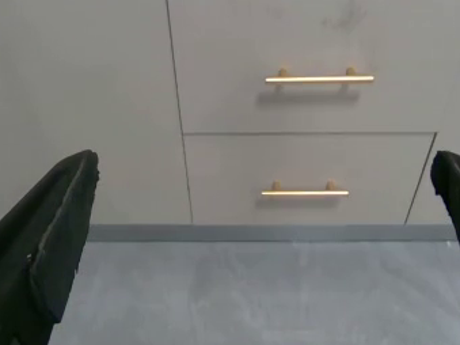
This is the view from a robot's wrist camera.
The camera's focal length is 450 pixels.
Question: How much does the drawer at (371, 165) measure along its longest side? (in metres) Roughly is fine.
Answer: 0.41 metres

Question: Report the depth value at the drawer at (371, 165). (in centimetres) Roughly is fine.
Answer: 78 centimetres

